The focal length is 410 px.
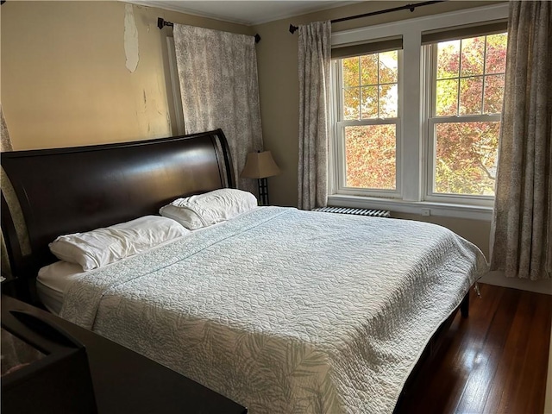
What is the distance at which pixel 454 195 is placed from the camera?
11.2ft

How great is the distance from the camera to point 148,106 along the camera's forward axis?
3.26 meters

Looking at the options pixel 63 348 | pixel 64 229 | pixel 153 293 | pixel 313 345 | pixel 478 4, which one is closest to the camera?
pixel 63 348

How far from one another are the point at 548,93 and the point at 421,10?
1.12 metres

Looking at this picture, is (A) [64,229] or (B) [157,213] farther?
(B) [157,213]

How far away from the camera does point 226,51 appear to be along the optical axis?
3.75m

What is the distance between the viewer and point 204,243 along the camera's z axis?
255 centimetres

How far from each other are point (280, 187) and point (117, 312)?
2633 mm

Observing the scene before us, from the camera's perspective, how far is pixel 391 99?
3.55 m

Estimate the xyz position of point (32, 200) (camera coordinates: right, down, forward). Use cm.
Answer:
(-140, -4, 235)

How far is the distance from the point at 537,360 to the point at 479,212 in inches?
48.7

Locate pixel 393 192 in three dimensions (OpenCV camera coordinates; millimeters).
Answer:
(1069, -129, 3711)

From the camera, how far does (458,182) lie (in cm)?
341

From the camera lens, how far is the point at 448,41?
317 centimetres

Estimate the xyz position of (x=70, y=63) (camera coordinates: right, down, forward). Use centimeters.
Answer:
(-137, -96, 273)

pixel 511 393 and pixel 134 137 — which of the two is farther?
pixel 134 137

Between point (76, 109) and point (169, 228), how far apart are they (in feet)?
3.42

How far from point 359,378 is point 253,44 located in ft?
11.1

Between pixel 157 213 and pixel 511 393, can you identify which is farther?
pixel 157 213

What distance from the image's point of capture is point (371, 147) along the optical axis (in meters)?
3.76

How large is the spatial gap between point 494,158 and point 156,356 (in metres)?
2.87

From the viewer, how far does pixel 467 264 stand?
2.52m

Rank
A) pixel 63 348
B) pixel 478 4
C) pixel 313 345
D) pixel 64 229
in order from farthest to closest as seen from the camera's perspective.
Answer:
pixel 478 4, pixel 64 229, pixel 313 345, pixel 63 348
